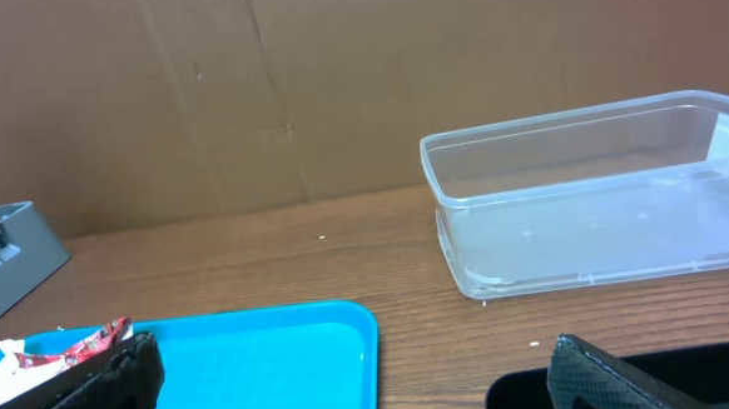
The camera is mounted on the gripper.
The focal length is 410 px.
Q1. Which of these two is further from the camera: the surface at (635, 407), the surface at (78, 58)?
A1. the surface at (78, 58)

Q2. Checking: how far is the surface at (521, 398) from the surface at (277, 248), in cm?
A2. ~36.5 cm

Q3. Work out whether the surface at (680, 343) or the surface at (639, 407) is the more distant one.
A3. the surface at (680, 343)

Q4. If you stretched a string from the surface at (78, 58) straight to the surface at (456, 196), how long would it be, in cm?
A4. ~56.4 cm

